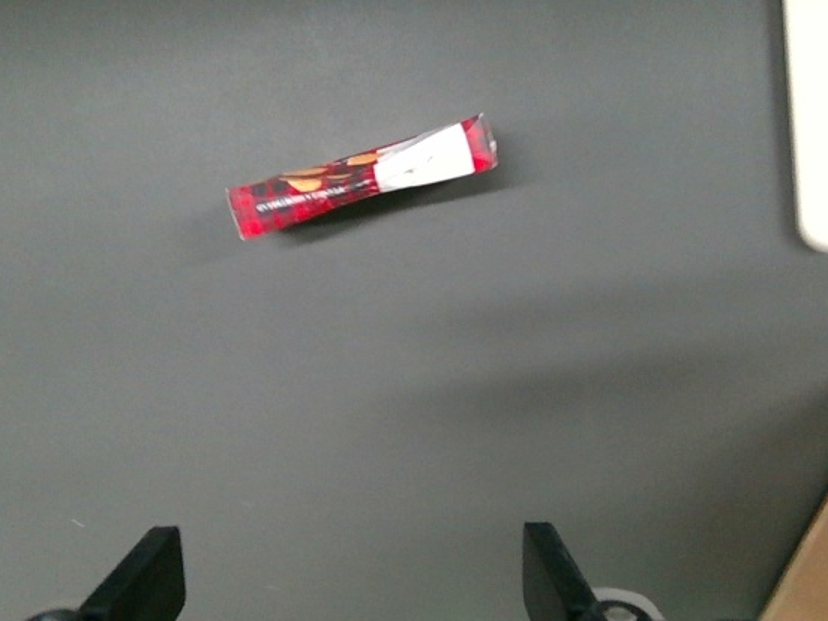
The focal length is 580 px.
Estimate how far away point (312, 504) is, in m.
0.647
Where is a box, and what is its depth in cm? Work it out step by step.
Location: (362, 176)
Opposite edges: (233, 217), (493, 139)
Apparent size = √((493 − 233)² + (217 − 139)²) = 271 px
Physical size ≈ 21.1 cm
Depth = focal length × physical size / apparent size = 580 × 21.1 / 271 = 45.2 cm
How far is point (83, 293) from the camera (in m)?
0.591
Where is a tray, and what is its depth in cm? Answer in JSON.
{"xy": [824, 111], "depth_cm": 51.3}
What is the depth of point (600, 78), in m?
0.515
